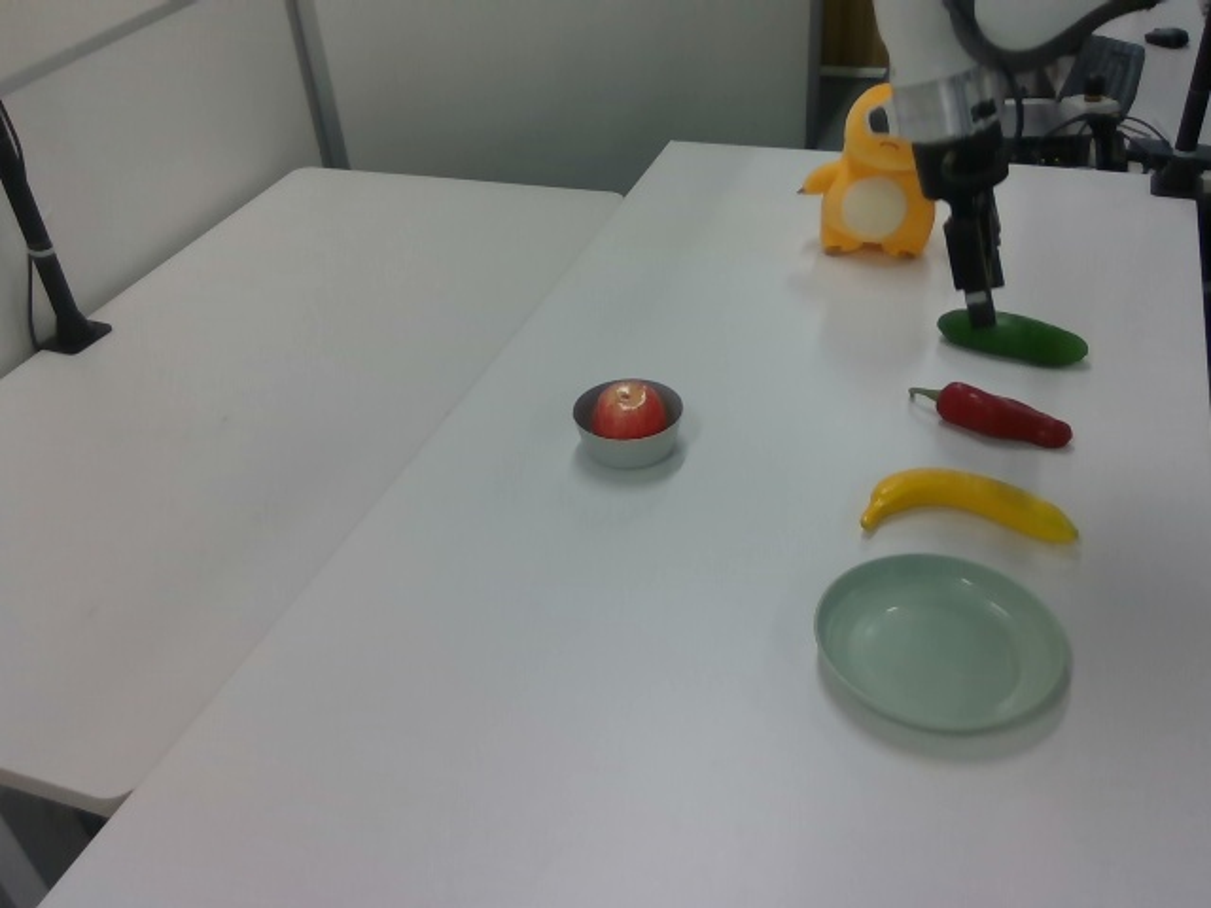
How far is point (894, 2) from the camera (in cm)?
92.8
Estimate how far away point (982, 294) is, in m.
1.00
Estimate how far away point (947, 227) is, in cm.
97.6
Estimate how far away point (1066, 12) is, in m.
0.81
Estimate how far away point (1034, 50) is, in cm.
82.8
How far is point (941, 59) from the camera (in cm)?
93.5
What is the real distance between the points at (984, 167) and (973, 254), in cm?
7.5
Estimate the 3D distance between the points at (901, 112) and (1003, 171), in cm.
10.2
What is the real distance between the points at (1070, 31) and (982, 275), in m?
0.22
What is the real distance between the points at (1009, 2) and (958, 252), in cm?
22.2
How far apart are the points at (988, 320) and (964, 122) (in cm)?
17.3
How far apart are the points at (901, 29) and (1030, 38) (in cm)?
13.9
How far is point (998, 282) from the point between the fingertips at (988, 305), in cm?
4.4
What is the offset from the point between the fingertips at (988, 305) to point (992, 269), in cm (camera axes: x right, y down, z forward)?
1.2, -3.7, 2.6
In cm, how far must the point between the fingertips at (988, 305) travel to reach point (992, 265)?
4.9
